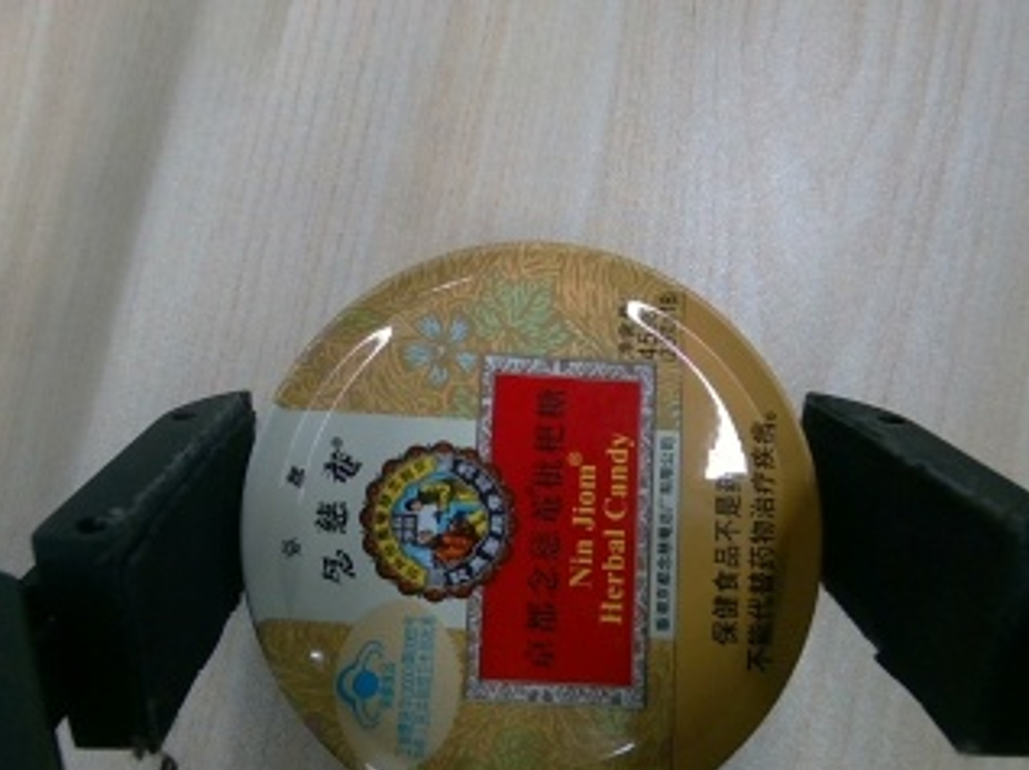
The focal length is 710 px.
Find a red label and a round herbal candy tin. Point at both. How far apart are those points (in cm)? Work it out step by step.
Red label: at (561, 600), depth ≈ 8.3 cm
Round herbal candy tin: at (532, 509), depth ≈ 8.4 cm
Gap in the image plane ≈ 1.1 cm
Depth gap = 8.4 - 8.3 = 0.1 cm
Straight-line distance = √(gap in the image plane² + depth gap²) = √(1.1² + 0.1²) = 1.1 cm
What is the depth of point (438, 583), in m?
0.083
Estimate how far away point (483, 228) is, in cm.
11.2
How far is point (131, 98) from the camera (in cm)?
11.4
